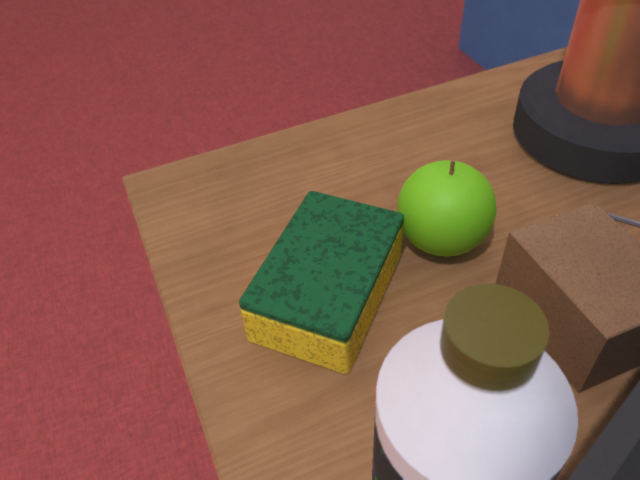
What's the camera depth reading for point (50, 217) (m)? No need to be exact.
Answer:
1.54
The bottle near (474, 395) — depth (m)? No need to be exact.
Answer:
0.18
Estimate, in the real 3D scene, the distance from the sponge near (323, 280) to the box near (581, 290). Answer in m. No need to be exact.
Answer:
0.13
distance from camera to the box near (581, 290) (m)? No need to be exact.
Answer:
0.30
